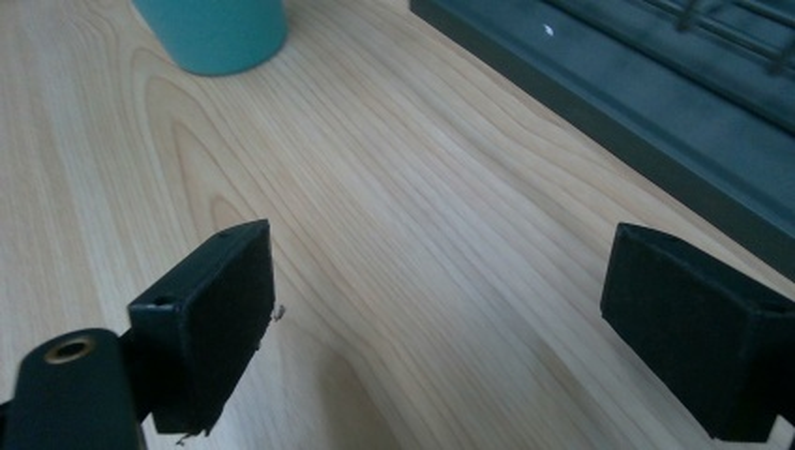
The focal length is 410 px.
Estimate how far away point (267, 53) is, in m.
0.195
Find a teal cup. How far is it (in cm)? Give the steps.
Location: (210, 32)
Edges: (158, 38), (285, 38)
Span in pixels = 285 - 158 = 127 px
Real span ≈ 5.6 cm
Distance from the camera = focal length * real span / span in pixels = 410 * 5.6 / 127 = 18.1 cm
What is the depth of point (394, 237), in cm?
14.0
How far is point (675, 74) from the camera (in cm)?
14.7
